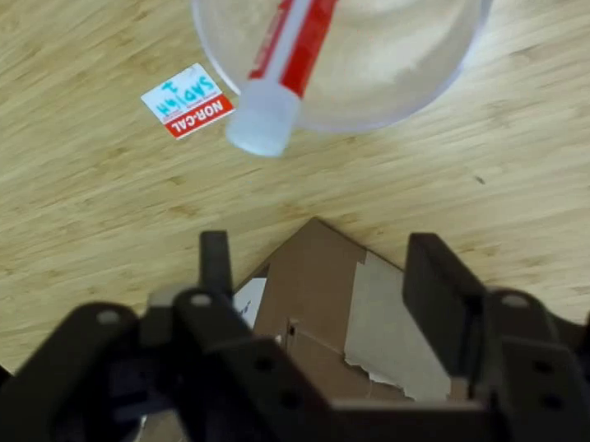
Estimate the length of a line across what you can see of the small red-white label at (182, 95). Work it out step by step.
True size ≈ 3.8 cm
Edges: (172, 77), (202, 127)
Size in pixels = √((202 − 172)² + (127 − 77)²) = 58 px
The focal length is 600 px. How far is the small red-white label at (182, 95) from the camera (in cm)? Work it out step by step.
Distance from the camera = focal length × true size ÷ size in pixels = 600 × 3.8 ÷ 58 = 39.3 cm
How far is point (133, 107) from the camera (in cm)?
39.1
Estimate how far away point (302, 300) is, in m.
0.363
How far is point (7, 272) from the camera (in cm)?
57.9
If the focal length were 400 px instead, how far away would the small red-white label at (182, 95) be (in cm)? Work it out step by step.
Distance from the camera = focal length × true size ÷ size in pixels = 400 × 3.8 ÷ 58 = 26.2 cm
